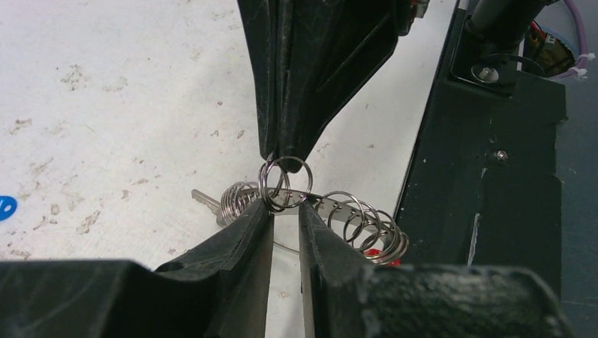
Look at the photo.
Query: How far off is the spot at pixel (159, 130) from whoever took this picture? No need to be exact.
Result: about 306 millimeters
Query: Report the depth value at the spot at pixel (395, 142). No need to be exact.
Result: about 316 millimeters
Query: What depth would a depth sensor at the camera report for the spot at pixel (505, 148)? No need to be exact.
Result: about 320 millimeters
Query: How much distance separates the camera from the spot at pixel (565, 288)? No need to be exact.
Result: about 254 millimeters
